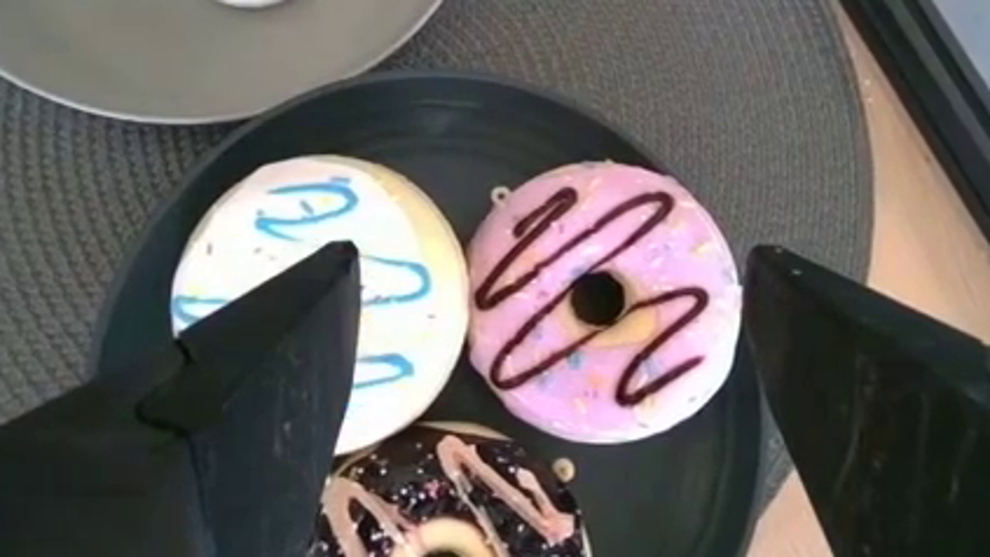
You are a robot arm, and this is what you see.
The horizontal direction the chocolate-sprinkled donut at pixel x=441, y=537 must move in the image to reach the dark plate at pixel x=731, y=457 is right.
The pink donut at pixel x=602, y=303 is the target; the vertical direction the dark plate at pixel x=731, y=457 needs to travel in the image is up.
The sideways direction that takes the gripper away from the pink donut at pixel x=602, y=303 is left.
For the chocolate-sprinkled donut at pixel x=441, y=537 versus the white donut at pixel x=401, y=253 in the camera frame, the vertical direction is down.
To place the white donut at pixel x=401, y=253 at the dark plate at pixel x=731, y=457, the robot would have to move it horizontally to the right in the image.
